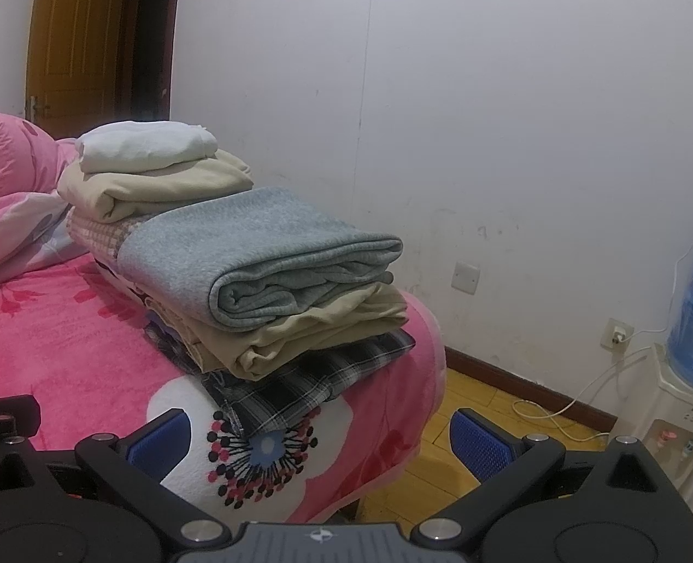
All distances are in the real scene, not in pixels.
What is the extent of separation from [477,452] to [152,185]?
0.46 meters

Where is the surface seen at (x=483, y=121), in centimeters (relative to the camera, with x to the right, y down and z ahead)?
(42.6, -50.0, 114.6)

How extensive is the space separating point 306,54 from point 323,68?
103mm

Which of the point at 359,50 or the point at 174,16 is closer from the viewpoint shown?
the point at 359,50

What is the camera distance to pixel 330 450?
1.385 feet

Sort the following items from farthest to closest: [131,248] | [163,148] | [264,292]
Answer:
1. [163,148]
2. [131,248]
3. [264,292]

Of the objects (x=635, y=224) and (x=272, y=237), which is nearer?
(x=272, y=237)

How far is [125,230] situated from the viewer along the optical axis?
1.395 feet

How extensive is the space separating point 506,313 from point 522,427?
38.1cm

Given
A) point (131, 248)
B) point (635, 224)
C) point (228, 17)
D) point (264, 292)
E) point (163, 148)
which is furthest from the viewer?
point (228, 17)

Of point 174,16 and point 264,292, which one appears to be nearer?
point 264,292

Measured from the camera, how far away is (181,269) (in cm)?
31.3

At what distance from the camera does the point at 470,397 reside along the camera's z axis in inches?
51.30

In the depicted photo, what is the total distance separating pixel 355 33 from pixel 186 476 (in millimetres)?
1447

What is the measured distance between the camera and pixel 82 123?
2.23 metres

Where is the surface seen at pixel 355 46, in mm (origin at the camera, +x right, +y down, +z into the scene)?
(43, -847, 1286)

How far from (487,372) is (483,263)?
39.1cm

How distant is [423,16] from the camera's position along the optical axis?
1121 millimetres

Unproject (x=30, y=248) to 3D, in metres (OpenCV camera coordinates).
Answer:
(-0.595, -0.077, 0.601)

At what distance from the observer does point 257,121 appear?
165.7 centimetres

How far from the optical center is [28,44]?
1.66m

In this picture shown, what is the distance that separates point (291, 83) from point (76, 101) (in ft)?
5.74

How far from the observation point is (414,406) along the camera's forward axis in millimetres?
553
